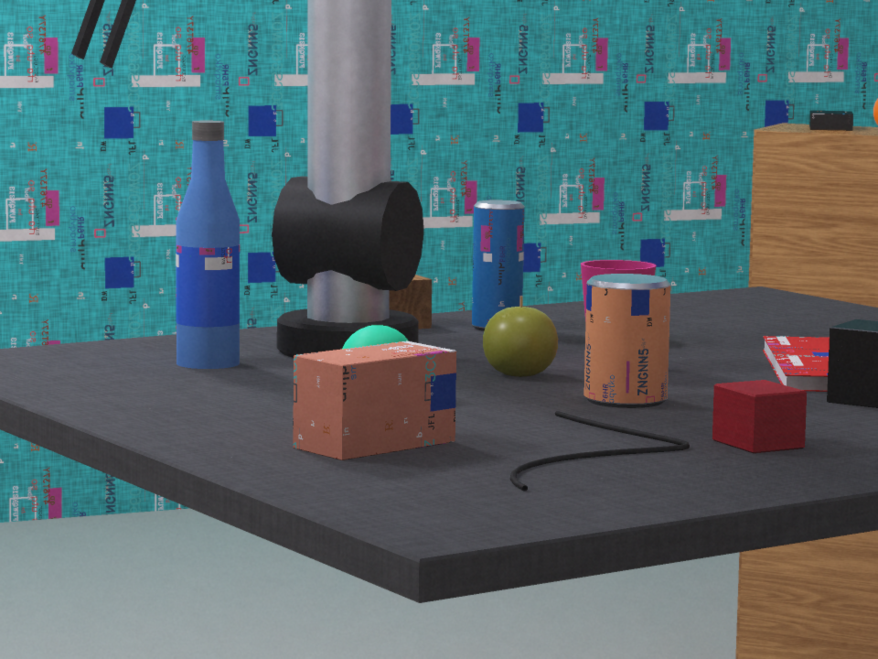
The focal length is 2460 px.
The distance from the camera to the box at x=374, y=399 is 1.9 meters.
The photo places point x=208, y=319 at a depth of 2.3 meters.
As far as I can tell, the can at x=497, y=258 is 2.6 meters from the camera.
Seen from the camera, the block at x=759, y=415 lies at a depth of 2.0 meters.
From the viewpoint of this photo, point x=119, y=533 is 5.4 meters away.
